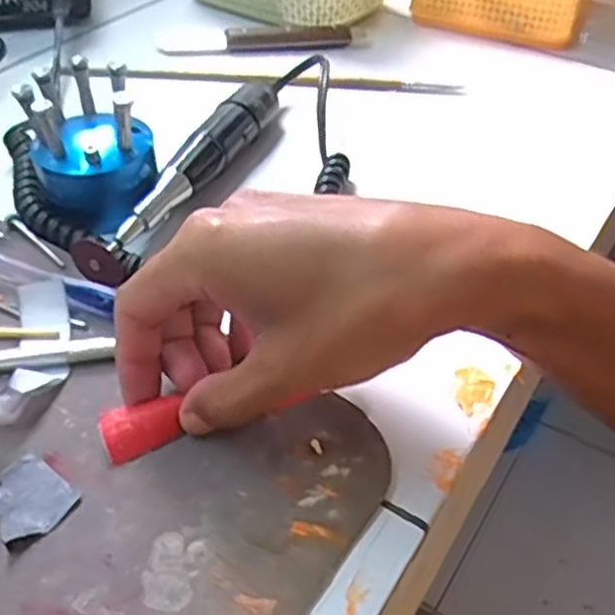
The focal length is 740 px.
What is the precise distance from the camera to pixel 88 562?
0.24 meters

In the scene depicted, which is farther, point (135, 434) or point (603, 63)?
point (603, 63)

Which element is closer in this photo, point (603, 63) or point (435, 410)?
point (435, 410)

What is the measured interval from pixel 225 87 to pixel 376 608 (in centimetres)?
35.6

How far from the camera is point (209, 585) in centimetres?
23.9

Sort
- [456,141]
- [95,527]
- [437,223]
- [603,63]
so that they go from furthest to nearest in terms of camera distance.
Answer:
[456,141]
[603,63]
[95,527]
[437,223]

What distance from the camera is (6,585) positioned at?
0.779ft

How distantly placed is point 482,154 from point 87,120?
1.174 ft

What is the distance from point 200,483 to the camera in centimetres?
26.6

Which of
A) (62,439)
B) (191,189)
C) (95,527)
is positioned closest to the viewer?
(95,527)

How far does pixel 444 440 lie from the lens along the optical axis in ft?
0.93

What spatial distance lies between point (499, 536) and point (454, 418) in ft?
2.80

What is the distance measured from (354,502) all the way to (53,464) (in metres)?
0.11

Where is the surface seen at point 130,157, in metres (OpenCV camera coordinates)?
(-0.086, -0.073, 0.362)

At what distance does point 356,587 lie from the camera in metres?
0.24

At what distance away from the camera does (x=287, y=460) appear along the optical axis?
10.84 inches

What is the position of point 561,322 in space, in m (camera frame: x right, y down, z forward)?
(0.081, 0.005, 0.236)

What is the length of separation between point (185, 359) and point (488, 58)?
38.5 cm

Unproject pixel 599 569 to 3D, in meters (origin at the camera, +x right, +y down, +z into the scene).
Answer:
(0.409, 0.366, 1.038)

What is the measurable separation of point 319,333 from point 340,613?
8.8 cm

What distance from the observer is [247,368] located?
0.25m

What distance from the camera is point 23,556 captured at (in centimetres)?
24.5

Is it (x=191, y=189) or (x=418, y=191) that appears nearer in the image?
(x=191, y=189)
